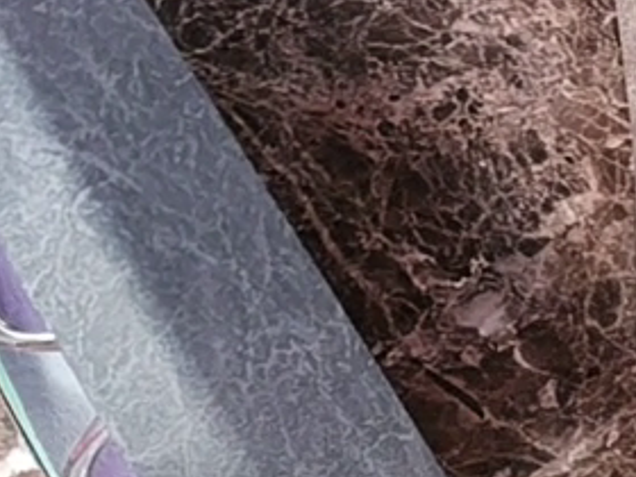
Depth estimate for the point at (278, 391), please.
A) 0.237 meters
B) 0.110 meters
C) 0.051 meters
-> B
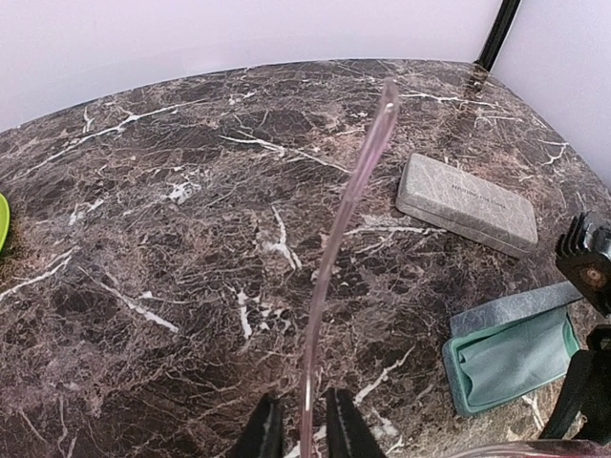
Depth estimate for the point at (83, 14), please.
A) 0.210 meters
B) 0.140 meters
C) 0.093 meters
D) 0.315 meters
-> D
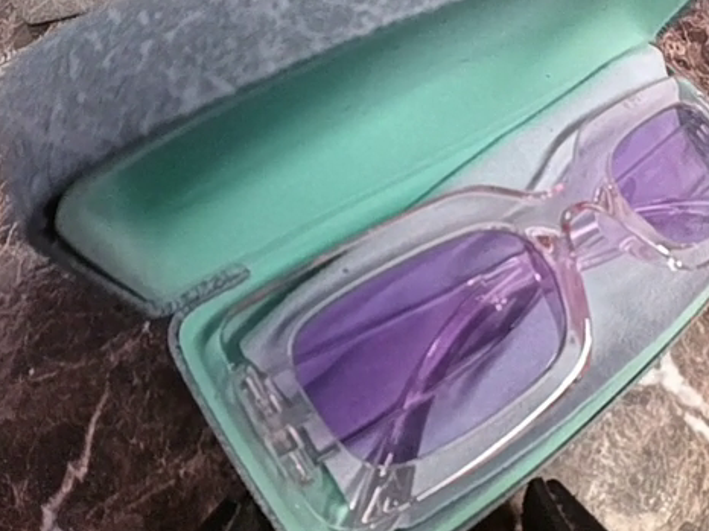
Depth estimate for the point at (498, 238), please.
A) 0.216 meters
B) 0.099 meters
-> B
